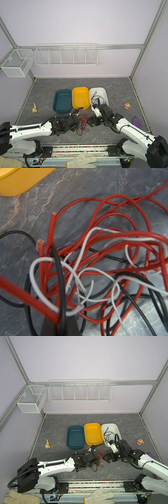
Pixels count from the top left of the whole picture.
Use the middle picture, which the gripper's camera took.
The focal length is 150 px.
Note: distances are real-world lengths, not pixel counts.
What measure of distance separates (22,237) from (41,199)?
0.168ft

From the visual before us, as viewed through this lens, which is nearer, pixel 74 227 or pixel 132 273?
pixel 132 273

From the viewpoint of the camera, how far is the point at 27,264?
0.582 ft

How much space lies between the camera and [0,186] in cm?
13.9

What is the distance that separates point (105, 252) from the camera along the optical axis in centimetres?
15.8

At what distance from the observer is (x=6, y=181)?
0.134m

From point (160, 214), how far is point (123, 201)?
44 mm

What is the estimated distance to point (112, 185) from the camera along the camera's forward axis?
191 mm

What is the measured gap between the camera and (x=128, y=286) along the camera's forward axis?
18.3 centimetres

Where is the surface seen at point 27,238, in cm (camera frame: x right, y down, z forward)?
(-7.0, -1.5, 17.9)

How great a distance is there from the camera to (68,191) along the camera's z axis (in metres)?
0.187

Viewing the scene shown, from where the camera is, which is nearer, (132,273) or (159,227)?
(132,273)

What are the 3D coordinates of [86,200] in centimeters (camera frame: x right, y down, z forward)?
(0.2, -6.0, 18.6)

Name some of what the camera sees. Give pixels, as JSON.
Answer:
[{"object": "cables", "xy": [118, 269]}]

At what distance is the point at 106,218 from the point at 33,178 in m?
0.096

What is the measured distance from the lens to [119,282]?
0.566 feet

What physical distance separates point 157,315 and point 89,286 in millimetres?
73
